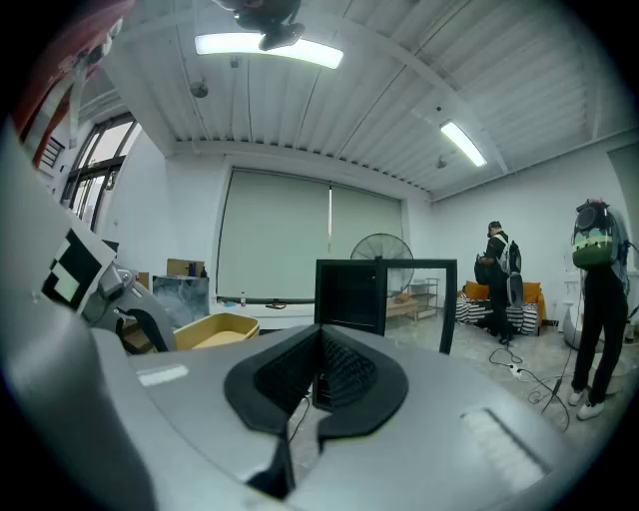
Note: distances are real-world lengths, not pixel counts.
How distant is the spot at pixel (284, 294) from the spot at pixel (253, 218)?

approx. 1.33m

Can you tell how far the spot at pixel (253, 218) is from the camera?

approx. 2.27m

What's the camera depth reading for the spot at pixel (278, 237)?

approx. 2.37m

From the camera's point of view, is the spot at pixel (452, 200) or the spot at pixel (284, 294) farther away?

the spot at pixel (452, 200)

